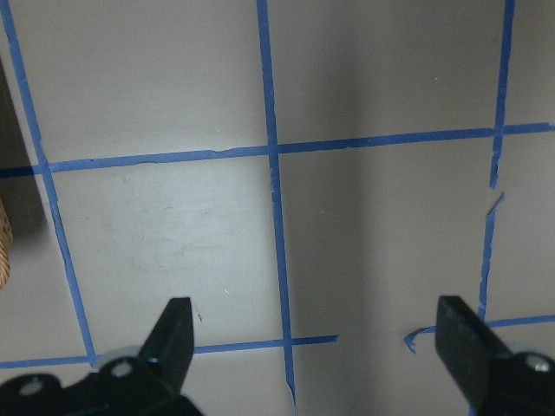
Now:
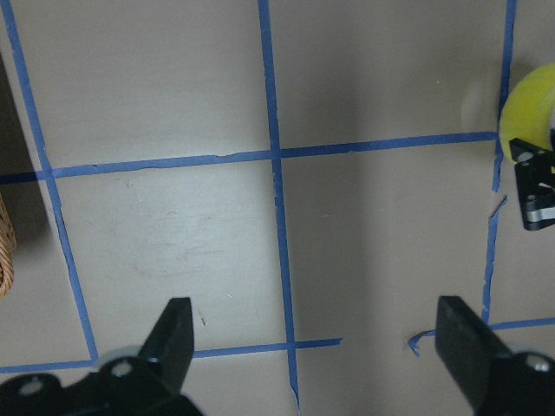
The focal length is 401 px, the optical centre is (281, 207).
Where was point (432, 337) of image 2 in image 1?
[429, 335]
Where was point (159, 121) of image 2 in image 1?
[156, 116]
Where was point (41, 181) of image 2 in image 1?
[37, 175]
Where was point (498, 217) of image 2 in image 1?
[495, 213]
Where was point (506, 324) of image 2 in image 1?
[503, 322]
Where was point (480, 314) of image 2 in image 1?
[477, 311]
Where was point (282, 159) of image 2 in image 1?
[279, 155]
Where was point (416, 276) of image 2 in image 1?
[413, 272]
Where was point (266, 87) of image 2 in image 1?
[264, 82]
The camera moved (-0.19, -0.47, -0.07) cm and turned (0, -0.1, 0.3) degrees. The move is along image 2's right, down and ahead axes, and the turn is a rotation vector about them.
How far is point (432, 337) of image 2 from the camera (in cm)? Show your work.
Match in image 1: (429, 335)
Lens distortion: small
Corrected for the turn = (429, 335) rotated by (0, 0.1, -0.3) degrees = (430, 334)
Parallax in y = 334 − 337 = -3 px, too small to triangulate
Depth by eye ≈ 47.8 cm
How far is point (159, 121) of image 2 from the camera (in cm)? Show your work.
Match in image 1: (156, 116)
Lens distortion: small
Corrected for the turn = (156, 116) rotated by (0, 0.1, -0.3) degrees = (156, 117)
Parallax in y = 117 − 121 = -4 px, too small to triangulate
Depth by eye ≈ 41.0 cm
